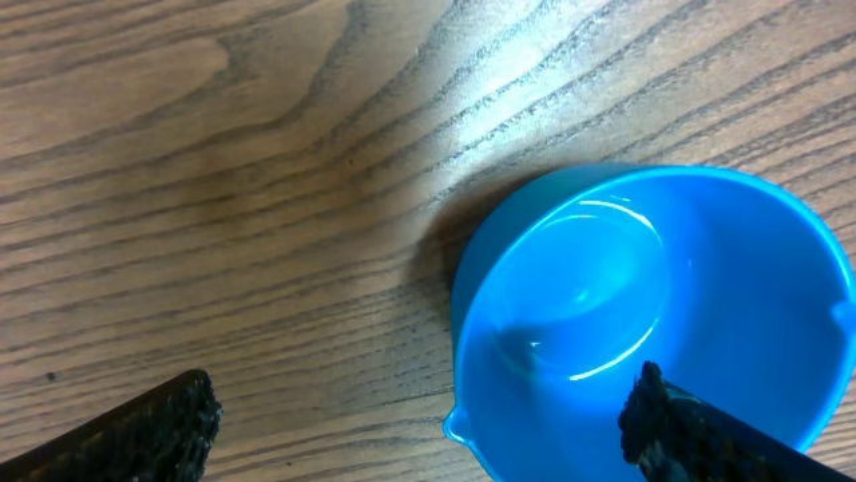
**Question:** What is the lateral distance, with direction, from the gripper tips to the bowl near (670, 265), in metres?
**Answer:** right 0.077 metres

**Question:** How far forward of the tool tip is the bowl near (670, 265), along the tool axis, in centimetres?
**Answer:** about 4.9 centimetres

